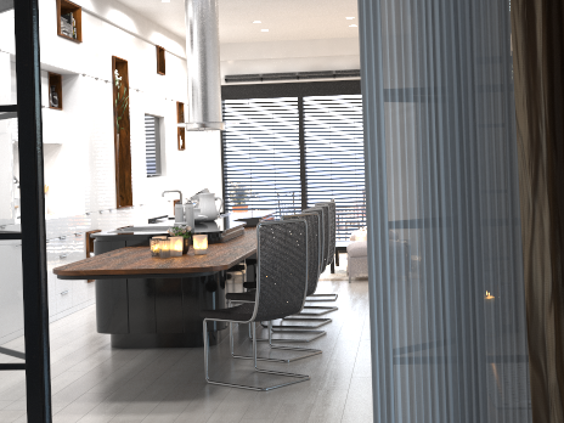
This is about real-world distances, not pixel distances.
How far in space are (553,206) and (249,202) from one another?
13.6m

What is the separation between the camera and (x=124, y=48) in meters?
12.8

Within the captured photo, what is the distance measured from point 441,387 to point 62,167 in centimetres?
779

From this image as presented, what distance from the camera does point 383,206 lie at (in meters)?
3.90

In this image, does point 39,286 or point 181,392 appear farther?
point 181,392

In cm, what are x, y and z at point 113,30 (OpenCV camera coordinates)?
(-194, -208, 1236)

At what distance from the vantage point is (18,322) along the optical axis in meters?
4.35

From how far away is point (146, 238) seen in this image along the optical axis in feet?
26.7

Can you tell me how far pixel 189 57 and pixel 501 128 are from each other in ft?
24.3

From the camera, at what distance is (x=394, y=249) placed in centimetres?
390

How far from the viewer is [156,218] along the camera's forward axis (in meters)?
14.3

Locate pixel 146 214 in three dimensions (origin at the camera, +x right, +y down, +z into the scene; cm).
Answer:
(-173, 4, 1374)

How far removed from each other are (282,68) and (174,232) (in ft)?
32.6

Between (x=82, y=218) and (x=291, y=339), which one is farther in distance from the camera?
(x=82, y=218)

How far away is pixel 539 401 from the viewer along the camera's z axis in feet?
12.1

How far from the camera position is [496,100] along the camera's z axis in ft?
12.7

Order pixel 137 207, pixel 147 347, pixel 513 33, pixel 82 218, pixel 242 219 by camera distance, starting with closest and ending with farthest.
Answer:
pixel 513 33 → pixel 147 347 → pixel 242 219 → pixel 82 218 → pixel 137 207

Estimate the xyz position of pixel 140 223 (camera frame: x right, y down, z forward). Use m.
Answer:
(-1.76, 0.14, 13.42)

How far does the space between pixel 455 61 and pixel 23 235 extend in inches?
72.3

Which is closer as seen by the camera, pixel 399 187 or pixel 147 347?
pixel 399 187

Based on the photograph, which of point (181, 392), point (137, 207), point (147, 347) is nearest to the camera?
point (181, 392)

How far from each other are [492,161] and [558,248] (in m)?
0.39

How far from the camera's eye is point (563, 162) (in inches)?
148
